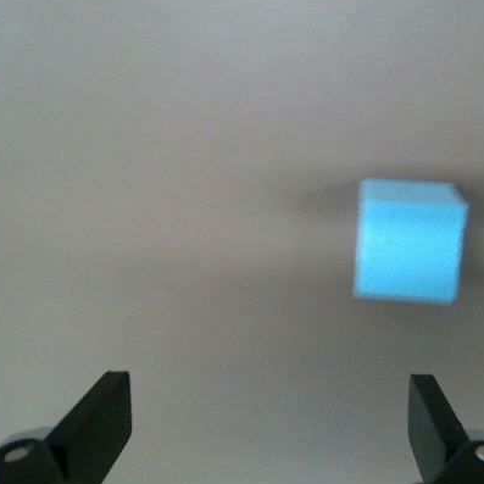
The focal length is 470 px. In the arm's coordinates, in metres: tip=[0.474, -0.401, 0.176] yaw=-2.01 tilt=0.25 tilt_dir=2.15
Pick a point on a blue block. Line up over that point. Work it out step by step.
Blue block: pixel (412, 220)
Where the gripper would land: (320, 212)
Offset right in the image: about 0.057 m
Offset up in the image: about 0.024 m
Image right, in the arm's axes = (cos(yaw), sin(yaw)) = (cos(-2.01), sin(-2.01)) = (-0.425, -0.905)
Image up, in the arm's axes = (-sin(yaw), cos(yaw)) = (0.905, -0.425)
Move = offset right * image right + offset up * image up = 0.057 * (-0.425, -0.905) + 0.024 * (0.905, -0.425) = (-0.003, -0.062) m
Goal = tip + move = (0.474, -0.401) + (-0.003, -0.062) = (0.471, -0.463) m
Length of the move = sqrt((-0.003)^2 + (-0.062)^2) = 0.062 m
Lined up before moving (within 0.02 m)? 0.062 >= 0.02, so no
